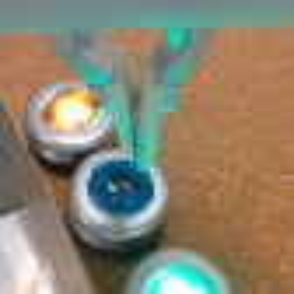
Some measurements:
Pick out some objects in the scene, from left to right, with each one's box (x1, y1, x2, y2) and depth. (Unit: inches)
1. round silver push light: [24, 80, 116, 164], 10.4 in
2. round silver push light: [70, 150, 168, 252], 9.1 in
3. round silver push light: [122, 248, 234, 294], 8.4 in

